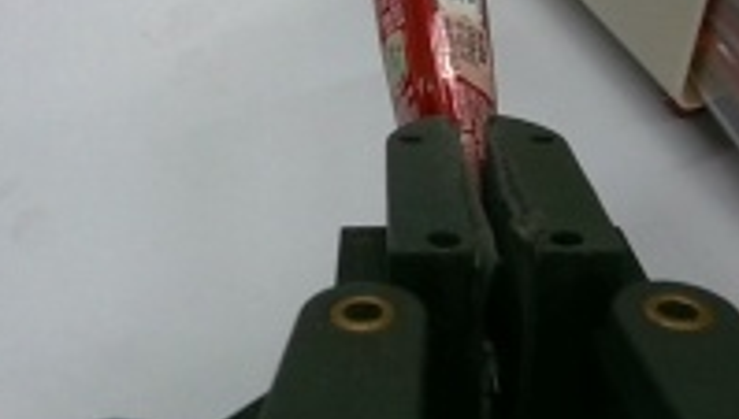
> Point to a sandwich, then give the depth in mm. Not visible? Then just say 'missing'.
missing
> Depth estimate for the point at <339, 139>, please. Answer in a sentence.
The camera is 263 mm from the point at <339, 139>.
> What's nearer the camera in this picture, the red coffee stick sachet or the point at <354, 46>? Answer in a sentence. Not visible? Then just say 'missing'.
The red coffee stick sachet is closest.
